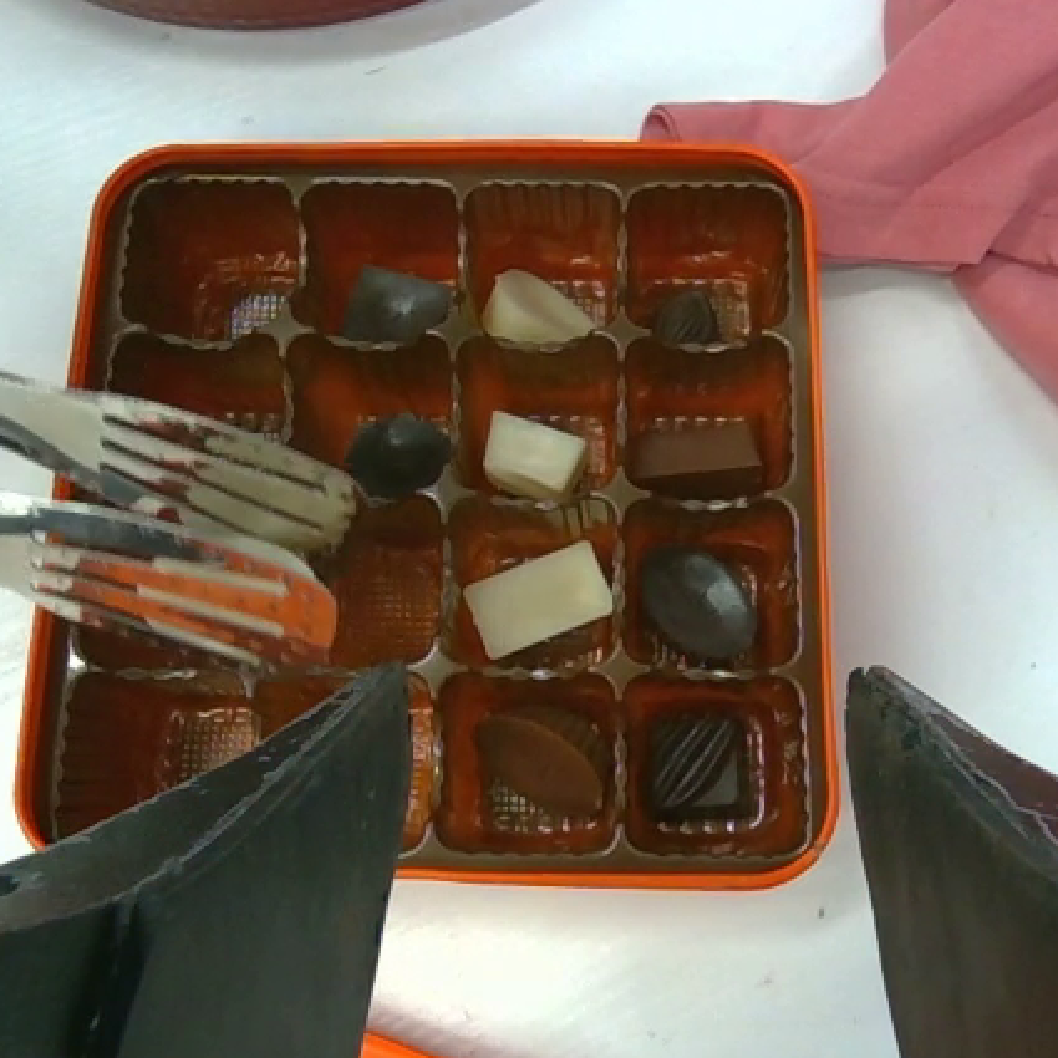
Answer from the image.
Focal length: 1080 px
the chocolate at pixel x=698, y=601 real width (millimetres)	28
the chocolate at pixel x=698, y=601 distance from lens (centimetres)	28
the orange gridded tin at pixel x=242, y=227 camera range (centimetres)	29
